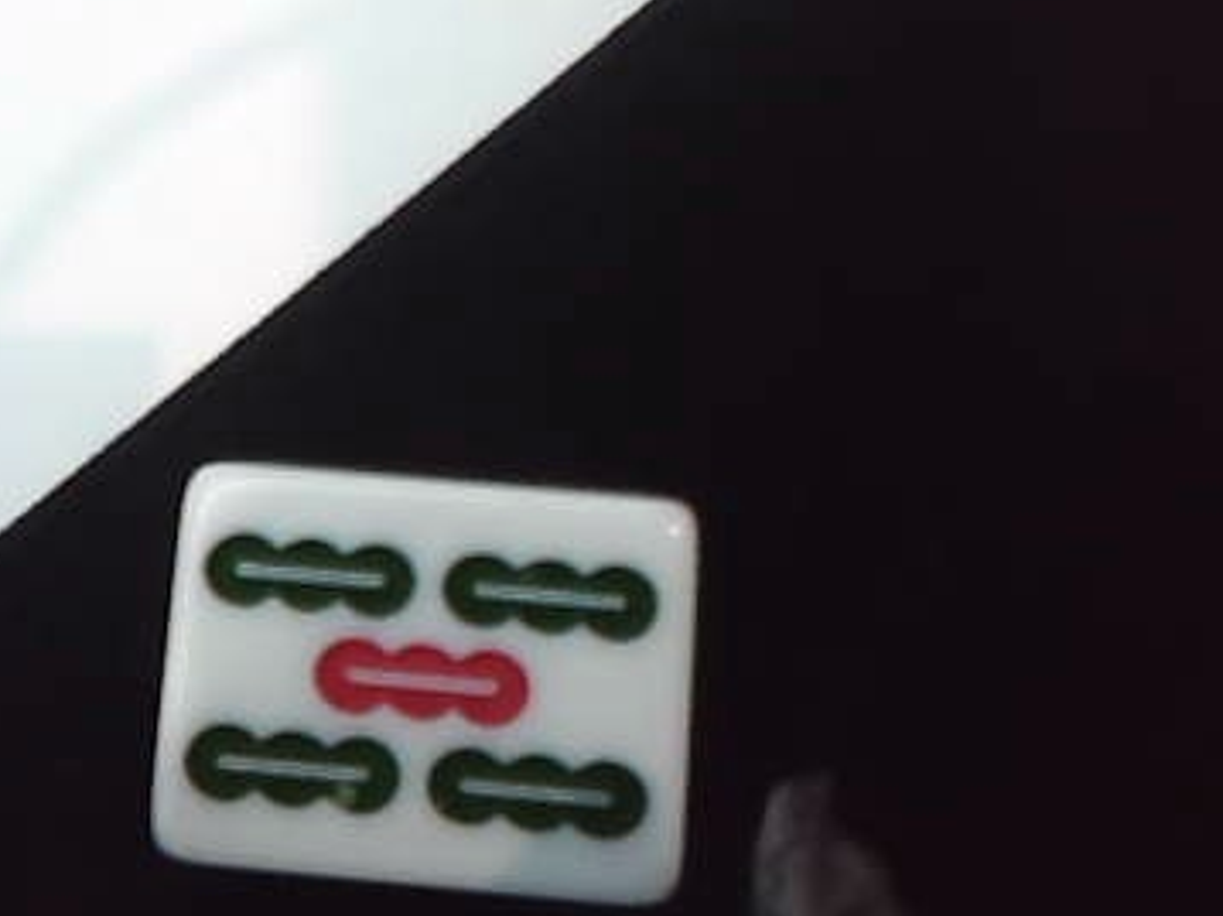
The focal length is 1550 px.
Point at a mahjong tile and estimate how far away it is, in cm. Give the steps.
Pixel: (428, 685)
Edge pixels: (412, 883), (444, 481)
Size in the image = √((444 - 412)² + (883 - 481)²) = 403 px
Physical size ≈ 3.3 cm
Depth = focal length · physical size / size in the image = 1550 · 3.3 / 403 = 12.7 cm
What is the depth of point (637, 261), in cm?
15.2
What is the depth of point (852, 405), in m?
0.149
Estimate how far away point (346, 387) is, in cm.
15.2
